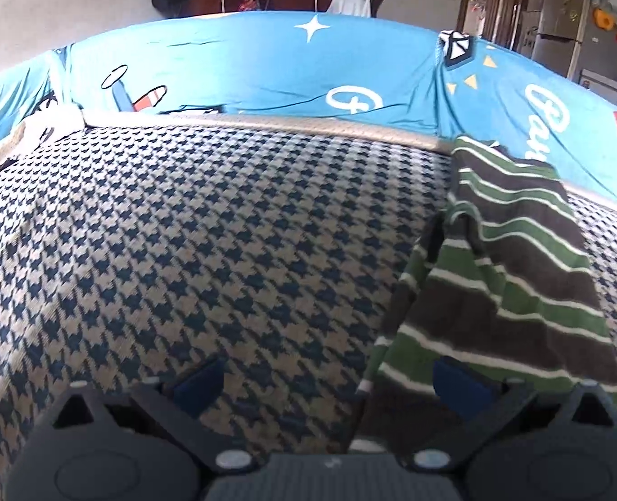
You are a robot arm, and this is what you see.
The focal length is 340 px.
- depth of point (532, 294)
[centimetres]
= 21.0
- Measure how far point (126, 30) and point (585, 351) are from each other. [centimetres]
= 74.7
- What distance separates point (358, 150) from the camera (centimetres)?
= 38.3
- I want to know how far point (355, 8) is from the camera. [centimetres]
= 149.5
- checking depth order, point (285, 325) or point (126, 30) nearer the camera?
= point (285, 325)
- Give me the depth of point (53, 355). [centimetres]
= 15.9
- What depth would a depth sensor at the camera report for point (585, 351) (centimetres)?
= 17.0
- need distance point (53, 355) to point (285, 325)
[centimetres]
= 15.5
